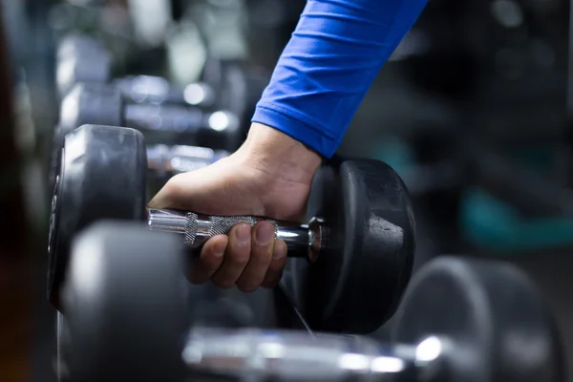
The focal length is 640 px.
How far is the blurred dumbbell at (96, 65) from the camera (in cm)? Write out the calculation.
Edge pixels: (56, 81), (210, 87)
Actual size: about 30.8 cm
Size in pixels = sqrt((210 - 56)^2 + (87 - 81)^2) = 154 px
Distance = focal length * actual size / size in pixels = 640 * 30.8 / 154 = 128.0 cm
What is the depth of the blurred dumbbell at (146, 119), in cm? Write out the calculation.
Edge pixels: (59, 114), (237, 119)
Actual size: about 31.2 cm
Size in pixels = sqrt((237 - 59)^2 + (119 - 114)^2) = 178 px
Distance = focal length * actual size / size in pixels = 640 * 31.2 / 178 = 112.2 cm
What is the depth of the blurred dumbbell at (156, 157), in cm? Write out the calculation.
Edge pixels: (55, 130), (229, 154)
Actual size: about 23.1 cm
Size in pixels = sqrt((229 - 55)^2 + (154 - 130)^2) = 176 px
Distance = focal length * actual size / size in pixels = 640 * 23.1 / 176 = 84.0 cm
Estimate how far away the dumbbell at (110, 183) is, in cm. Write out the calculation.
Edge pixels: (49, 217), (413, 247)
Actual size: about 33.0 cm
Size in pixels = sqrt((413 - 49)^2 + (247 - 217)^2) = 365 px
Distance = focal length * actual size / size in pixels = 640 * 33.0 / 365 = 57.9 cm
